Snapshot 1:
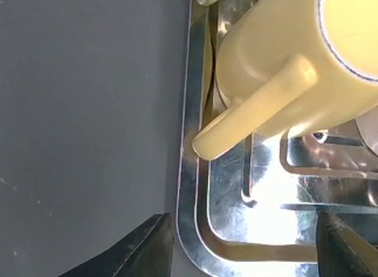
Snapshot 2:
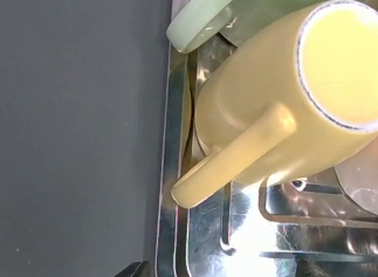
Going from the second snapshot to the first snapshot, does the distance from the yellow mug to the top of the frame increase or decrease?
Decrease
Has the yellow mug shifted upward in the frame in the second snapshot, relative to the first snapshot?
No
